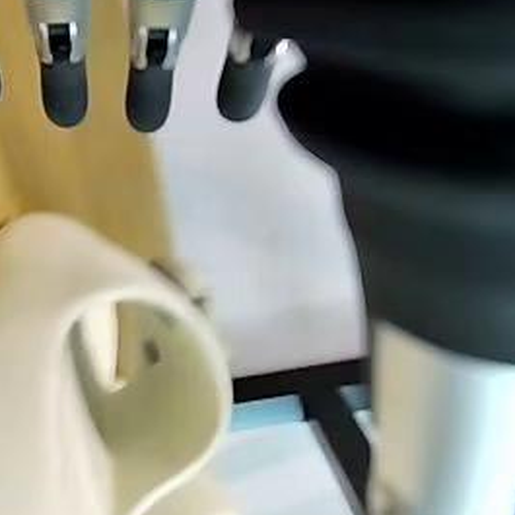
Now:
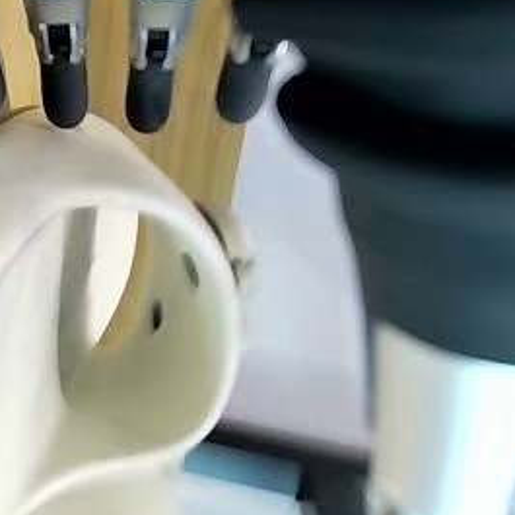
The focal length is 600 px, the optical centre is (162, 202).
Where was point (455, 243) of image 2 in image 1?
on the gripper
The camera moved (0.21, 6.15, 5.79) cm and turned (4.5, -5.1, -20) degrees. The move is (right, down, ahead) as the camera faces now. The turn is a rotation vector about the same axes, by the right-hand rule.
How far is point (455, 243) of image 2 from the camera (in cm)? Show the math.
Match in image 1: it moves with the camera, so can't triangulate
Depth by eye: about 6.0 cm
